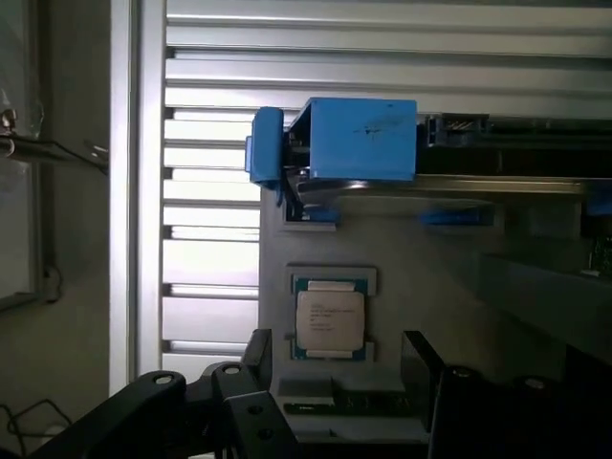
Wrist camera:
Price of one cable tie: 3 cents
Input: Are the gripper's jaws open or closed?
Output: Open
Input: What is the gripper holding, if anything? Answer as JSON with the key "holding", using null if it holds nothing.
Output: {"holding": null}
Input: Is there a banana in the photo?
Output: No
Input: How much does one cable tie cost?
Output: One cable tie costs 3 cents.
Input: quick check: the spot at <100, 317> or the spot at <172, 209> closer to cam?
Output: spot at <172, 209>
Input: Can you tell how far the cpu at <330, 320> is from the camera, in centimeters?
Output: 23.5
